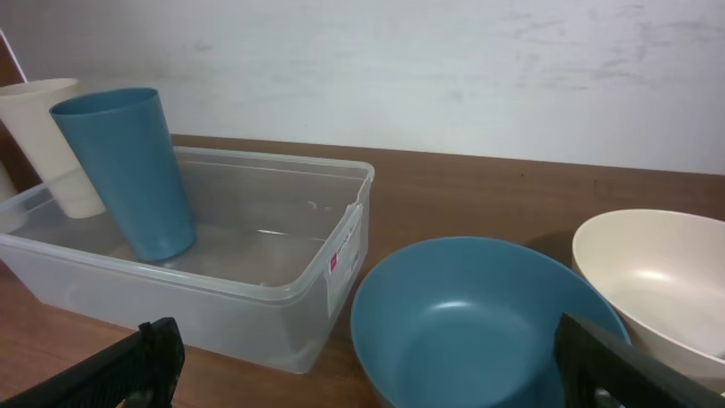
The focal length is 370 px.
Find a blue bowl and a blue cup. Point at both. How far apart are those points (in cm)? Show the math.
Blue bowl: at (465, 299), depth ≈ 31.2 cm
Blue cup: at (111, 122), depth ≈ 31.3 cm
Offset across the image ≈ 33.9 cm
Depth offset = 31.3 - 31.2 = 0.1 cm
Distance = √(offset across the image² + depth offset²) = √(33.9² + 0.1²) = 33.9 cm
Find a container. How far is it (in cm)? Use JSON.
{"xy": [253, 290], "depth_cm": 22.5}
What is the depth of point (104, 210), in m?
0.406
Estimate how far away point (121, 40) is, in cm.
70.1
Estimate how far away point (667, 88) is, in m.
0.480
